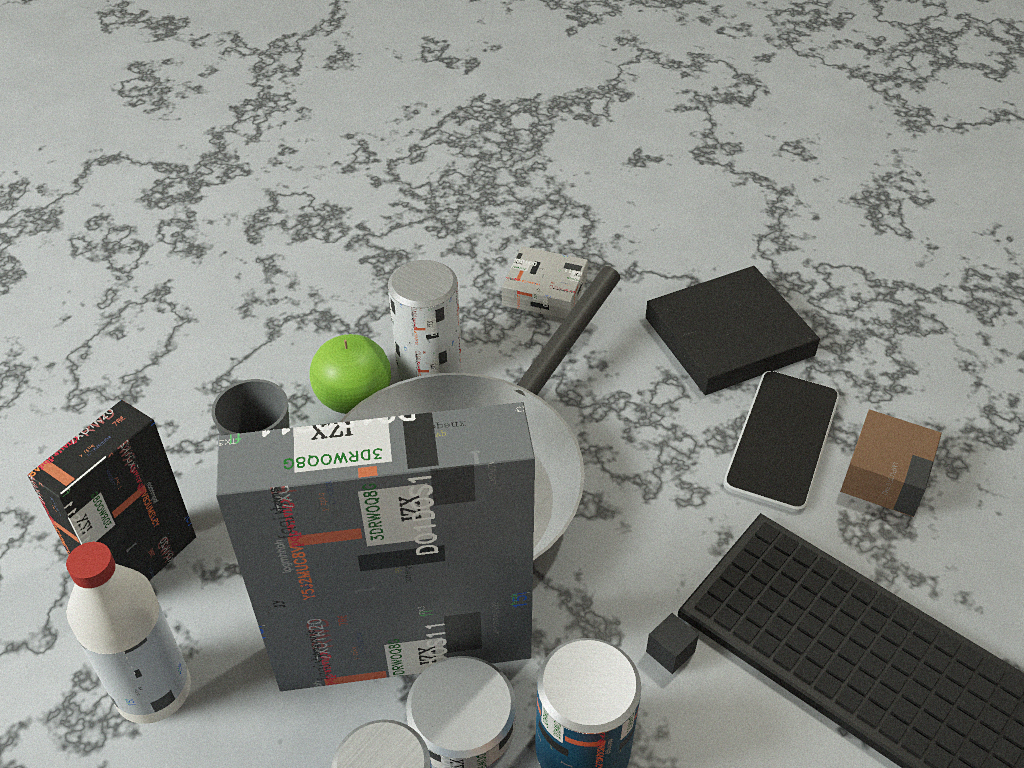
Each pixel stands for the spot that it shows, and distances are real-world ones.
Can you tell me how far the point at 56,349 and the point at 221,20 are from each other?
2.138 feet

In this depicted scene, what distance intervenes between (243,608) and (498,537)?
0.290 metres

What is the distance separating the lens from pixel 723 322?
1171 millimetres

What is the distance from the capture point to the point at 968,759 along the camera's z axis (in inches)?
34.12

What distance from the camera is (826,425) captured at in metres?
1.101

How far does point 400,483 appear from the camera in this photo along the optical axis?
29.35 inches

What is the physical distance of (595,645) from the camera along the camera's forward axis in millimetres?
829

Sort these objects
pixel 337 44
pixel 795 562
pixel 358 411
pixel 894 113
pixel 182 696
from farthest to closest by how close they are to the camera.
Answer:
pixel 337 44, pixel 894 113, pixel 358 411, pixel 795 562, pixel 182 696

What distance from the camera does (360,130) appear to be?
144.2 cm

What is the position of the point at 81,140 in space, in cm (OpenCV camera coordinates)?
(-53.9, -30.5, 142.9)

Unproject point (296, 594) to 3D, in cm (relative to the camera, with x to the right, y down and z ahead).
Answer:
(-15.6, 15.2, 82.3)

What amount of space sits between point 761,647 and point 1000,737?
190mm

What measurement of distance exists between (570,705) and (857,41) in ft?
3.725

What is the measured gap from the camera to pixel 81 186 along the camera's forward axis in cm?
136.7

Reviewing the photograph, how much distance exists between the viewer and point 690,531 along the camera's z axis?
1029 mm

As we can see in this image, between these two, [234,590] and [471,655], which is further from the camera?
[234,590]

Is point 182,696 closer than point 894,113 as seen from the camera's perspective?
Yes
